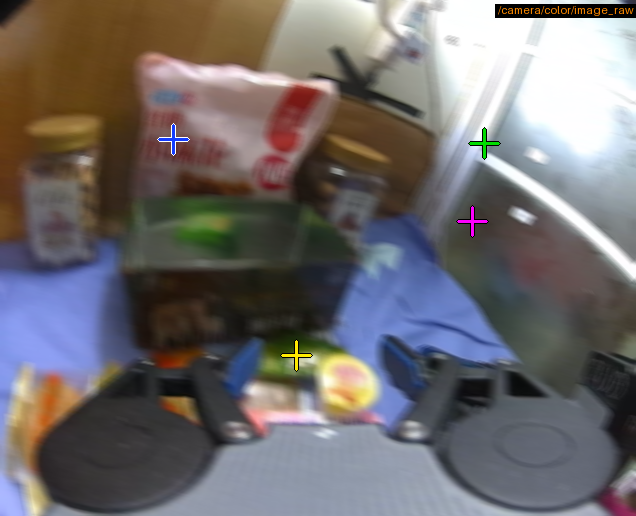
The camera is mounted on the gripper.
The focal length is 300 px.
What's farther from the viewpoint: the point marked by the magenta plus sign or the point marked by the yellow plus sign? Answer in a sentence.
The point marked by the magenta plus sign is the farther one.
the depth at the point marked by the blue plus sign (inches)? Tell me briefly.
Depth: 10.0 inches.
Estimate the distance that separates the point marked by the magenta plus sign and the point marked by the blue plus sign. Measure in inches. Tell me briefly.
Roughly 20.8 inches.
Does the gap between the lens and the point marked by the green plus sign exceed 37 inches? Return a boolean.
false
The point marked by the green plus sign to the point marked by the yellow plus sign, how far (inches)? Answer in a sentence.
They're about 20.5 inches apart.
